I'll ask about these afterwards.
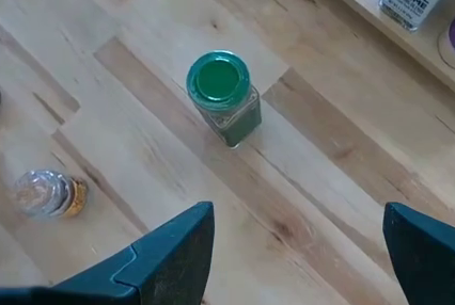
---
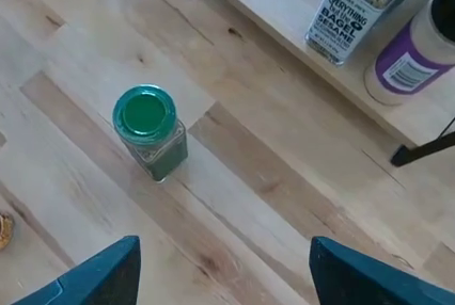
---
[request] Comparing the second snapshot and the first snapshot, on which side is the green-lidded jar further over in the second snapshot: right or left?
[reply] Left
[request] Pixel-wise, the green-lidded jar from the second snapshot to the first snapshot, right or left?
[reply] Right
